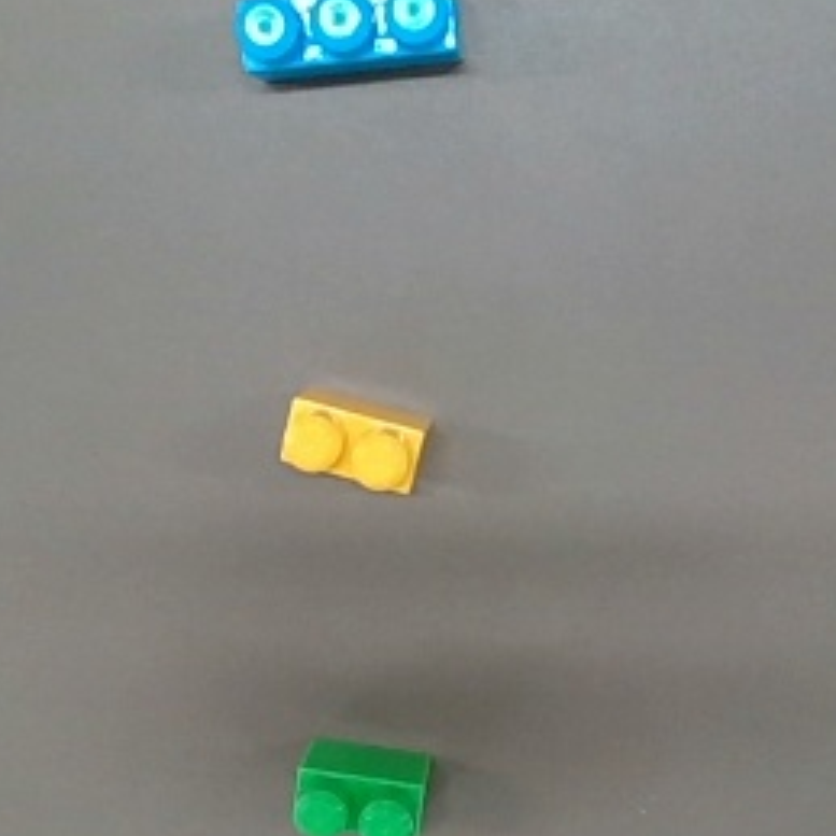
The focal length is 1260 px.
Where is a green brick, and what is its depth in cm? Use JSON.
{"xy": [363, 792], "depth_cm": 60.7}
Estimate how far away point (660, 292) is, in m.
0.59
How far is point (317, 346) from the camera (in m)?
0.60
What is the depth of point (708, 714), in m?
0.63
